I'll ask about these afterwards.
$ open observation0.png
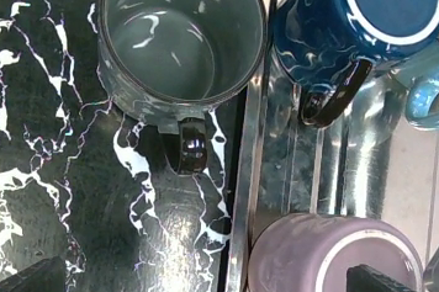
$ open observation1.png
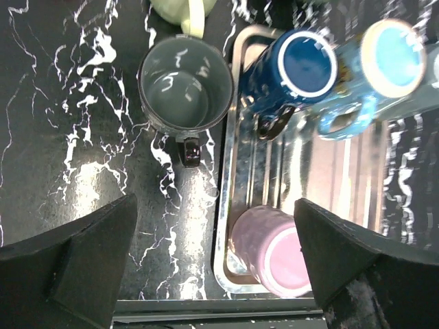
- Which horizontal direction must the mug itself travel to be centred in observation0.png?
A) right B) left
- B
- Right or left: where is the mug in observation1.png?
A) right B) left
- A
